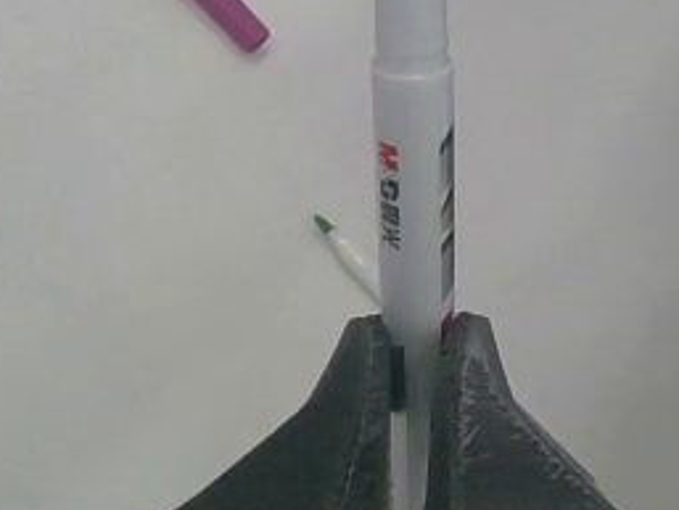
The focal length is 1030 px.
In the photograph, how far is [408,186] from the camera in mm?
125

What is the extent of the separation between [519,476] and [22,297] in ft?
0.743

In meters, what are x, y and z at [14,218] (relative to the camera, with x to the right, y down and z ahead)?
(-0.089, -0.011, 0.300)

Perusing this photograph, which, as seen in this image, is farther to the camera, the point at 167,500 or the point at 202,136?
the point at 202,136

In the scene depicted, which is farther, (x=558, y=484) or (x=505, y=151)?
(x=505, y=151)

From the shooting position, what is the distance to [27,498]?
0.274m

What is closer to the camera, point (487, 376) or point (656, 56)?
point (487, 376)

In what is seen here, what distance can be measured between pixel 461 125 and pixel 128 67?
12.7 centimetres

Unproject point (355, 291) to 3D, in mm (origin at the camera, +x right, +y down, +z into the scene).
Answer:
(6, 12, 342)

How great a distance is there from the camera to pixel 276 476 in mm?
93

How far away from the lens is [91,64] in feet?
1.079

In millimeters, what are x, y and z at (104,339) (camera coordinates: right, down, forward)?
(-64, 23, 298)

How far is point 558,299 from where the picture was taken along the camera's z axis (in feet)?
1.250

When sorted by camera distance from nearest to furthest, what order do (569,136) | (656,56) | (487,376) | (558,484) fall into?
(558,484)
(487,376)
(569,136)
(656,56)

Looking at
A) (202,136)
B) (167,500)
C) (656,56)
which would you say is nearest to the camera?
(167,500)

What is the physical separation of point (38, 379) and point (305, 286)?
0.281 ft

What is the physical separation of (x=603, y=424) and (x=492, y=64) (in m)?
0.150

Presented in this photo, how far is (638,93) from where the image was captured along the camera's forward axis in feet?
1.477

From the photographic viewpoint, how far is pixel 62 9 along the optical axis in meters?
0.332

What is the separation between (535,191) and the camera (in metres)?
0.397

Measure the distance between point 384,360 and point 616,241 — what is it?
30.3cm

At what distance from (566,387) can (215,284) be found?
13.3 centimetres

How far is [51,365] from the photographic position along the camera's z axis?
28.9 cm
